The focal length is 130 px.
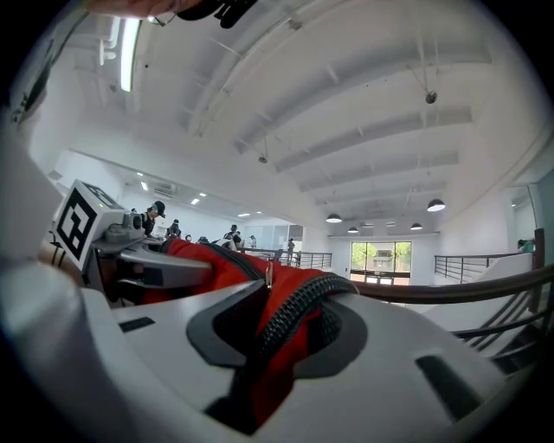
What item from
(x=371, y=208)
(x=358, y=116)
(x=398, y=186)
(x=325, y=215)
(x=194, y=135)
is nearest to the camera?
(x=358, y=116)

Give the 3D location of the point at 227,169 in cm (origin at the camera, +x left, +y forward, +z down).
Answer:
(133.8, 317.7, -128.7)

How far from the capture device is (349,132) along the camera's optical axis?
2482mm

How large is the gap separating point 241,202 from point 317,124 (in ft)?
8.868

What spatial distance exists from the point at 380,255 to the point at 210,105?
8.739 m

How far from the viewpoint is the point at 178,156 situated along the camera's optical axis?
90.95 inches

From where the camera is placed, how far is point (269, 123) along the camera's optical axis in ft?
8.036

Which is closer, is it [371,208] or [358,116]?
[358,116]

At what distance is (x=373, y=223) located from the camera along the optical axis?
523.5cm

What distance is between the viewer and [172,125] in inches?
82.37

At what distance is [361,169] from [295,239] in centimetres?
405.1

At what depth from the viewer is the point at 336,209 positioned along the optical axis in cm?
614.4

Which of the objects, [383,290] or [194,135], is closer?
[383,290]

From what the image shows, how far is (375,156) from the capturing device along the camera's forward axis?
9.533 feet

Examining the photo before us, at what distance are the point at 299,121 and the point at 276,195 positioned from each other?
7.999 feet

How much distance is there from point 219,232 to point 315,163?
5.653m

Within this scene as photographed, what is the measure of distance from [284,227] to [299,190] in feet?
6.581

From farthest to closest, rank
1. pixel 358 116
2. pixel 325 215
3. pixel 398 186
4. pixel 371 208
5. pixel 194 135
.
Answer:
pixel 325 215 > pixel 371 208 > pixel 398 186 > pixel 194 135 > pixel 358 116

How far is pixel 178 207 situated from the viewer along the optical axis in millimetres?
5593

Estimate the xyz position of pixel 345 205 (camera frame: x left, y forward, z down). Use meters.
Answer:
(-3.103, 5.604, -0.585)

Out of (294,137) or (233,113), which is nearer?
(233,113)

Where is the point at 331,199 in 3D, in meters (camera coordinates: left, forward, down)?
(-2.383, 5.533, -0.836)

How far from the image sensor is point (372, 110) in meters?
1.754
